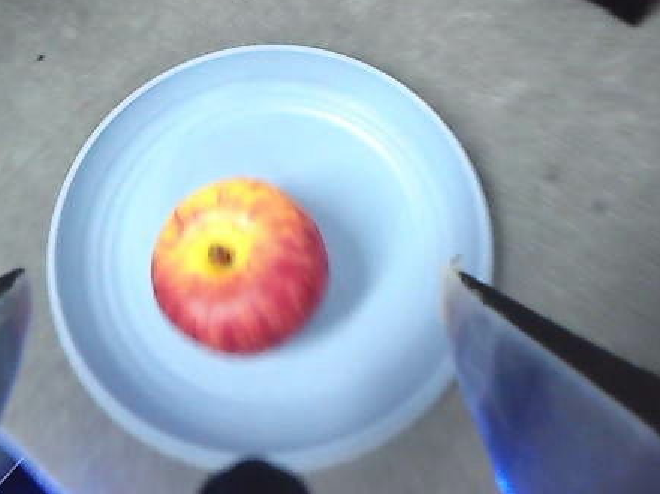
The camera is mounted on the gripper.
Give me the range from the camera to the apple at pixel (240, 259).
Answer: It's about 10.2 in away.
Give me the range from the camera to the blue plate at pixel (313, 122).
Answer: It's about 13.8 in away.
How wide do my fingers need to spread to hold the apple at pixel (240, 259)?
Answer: Maybe 2.7 in.
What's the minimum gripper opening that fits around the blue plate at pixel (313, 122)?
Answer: Something like 7.8 in.
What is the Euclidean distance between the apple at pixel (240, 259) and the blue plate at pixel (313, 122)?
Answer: About 4.5 in.
